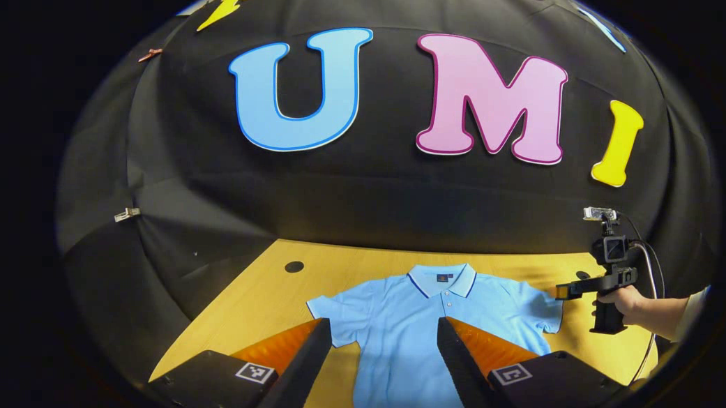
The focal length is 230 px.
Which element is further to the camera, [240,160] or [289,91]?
[240,160]

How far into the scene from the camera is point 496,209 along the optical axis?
46.6cm

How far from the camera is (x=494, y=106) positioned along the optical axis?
1.134 feet

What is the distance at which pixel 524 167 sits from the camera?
39.3cm

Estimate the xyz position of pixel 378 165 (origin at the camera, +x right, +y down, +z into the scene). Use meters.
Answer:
(0.031, -0.093, 0.468)

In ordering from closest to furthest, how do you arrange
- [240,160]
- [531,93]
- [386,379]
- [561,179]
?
[386,379] → [531,93] → [561,179] → [240,160]

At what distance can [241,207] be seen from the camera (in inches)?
23.99

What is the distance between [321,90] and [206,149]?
0.382m

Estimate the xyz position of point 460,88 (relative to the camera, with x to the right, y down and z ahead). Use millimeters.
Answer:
(177, -258, 346)

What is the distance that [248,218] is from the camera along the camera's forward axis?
2.094ft

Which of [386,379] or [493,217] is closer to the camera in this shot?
[386,379]

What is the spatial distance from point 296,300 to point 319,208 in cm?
26.2

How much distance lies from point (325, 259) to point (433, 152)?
415 mm

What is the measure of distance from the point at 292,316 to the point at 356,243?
29.9cm

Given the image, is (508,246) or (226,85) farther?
(508,246)

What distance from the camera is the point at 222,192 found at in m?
0.577

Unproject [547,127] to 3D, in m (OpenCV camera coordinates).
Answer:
(0.385, -0.201, 0.332)

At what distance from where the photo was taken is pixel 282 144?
1.526 ft

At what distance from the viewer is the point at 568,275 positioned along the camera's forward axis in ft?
1.298

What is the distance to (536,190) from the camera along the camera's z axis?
0.413 m

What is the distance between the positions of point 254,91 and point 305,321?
1.877ft

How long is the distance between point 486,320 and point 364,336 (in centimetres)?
23.9

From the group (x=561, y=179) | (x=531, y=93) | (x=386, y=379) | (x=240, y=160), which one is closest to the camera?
(x=386, y=379)
